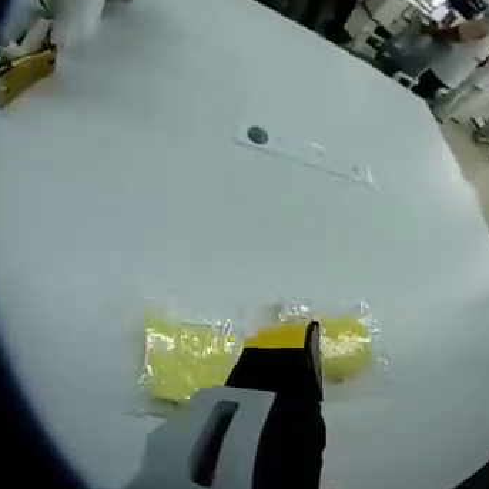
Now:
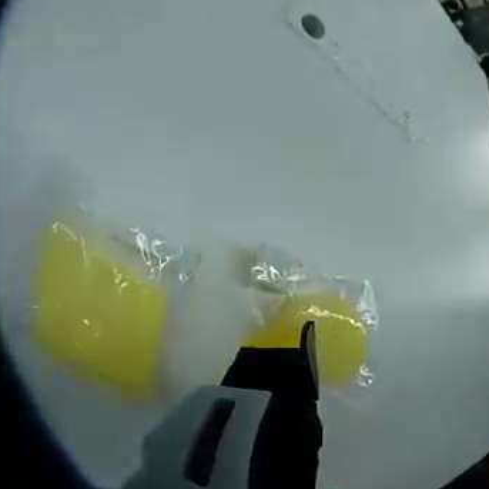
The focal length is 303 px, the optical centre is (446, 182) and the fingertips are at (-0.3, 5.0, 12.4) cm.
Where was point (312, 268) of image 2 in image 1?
[327, 303]
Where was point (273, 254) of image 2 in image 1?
[291, 299]
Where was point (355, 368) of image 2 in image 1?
[372, 368]
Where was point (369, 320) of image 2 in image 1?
[375, 329]
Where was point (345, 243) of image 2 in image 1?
[342, 278]
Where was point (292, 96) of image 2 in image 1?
[265, 192]
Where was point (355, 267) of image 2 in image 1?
[358, 292]
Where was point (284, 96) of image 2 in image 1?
[259, 194]
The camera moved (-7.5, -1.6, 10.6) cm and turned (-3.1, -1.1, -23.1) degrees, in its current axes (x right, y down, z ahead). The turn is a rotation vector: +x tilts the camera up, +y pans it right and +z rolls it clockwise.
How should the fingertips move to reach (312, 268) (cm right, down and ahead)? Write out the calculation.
Same point in image 1: (327, 303)
Lens distortion: significant, but it mostly cancels in the depth
Without the rotation = (327, 303) rotated by (3.1, 1.1, 23.1) degrees = (302, 230)
Shift in y = 230 − 268 = -38 px
Pixels from centre = 230 − 182 = 48 px
Depth = (focal length × move down − pixels from centre × move ahead) ÷ shift = (303 × (-1.6) − 48 × 10.6) ÷ (-38) = (-484.8 − 508.8) ÷ (-38) = -993.6 ÷ (-38) = 26.1 cm
Right of the camera ≈ -12.8 cm
Down from the camera ≈ 8.3 cm
Offset = (right, down, depth) − fingertips = (-12.8, 8.3, 26.1) − (-0.3, 5.0, 12.4) = (-12.5, 3.3, 13.7) cm
Between the fingers? no
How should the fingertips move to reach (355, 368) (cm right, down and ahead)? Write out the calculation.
Same point in image 1: (372, 368)
Lens distortion: too large to triangulate
Depth by eye ≈ 21.8 cm
Right of the camera ≈ -7.8 cm
Down from the camera ≈ 16.1 cm
Offset = (right, down, depth) − fingertips = (-7.8, 16.1, 21.8) − (-0.3, 5.0, 12.4) = (-7.5, 11.1, 9.4) cm
Between the fingers? no
